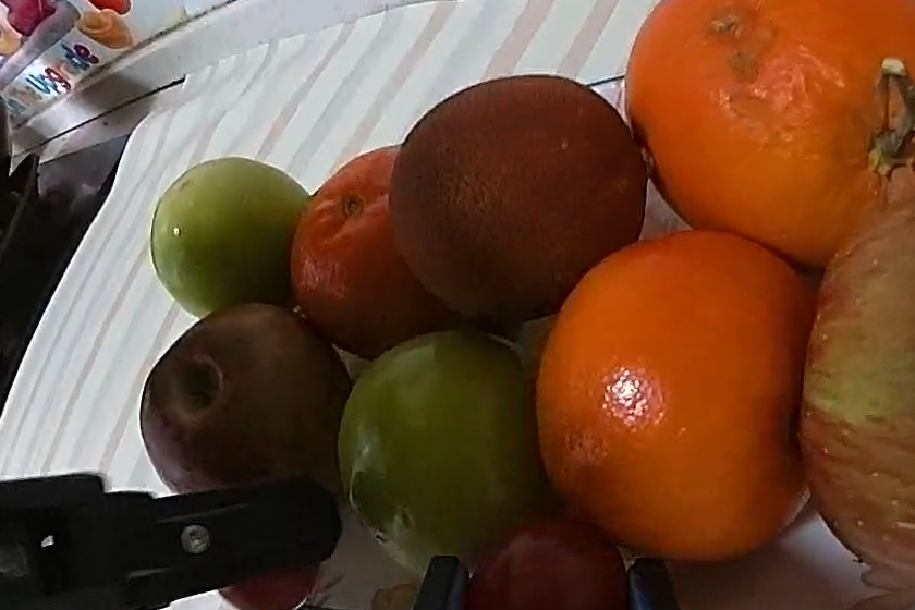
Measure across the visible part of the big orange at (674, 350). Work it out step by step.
True span ~ 5.7 cm
Edges: (665, 556), (680, 233)
Apparent span = sqrt((680 - 665)**2 + (556 - 233)**2) = 323 px
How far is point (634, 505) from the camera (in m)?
0.111
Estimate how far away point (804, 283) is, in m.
0.114
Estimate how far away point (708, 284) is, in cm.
10.9
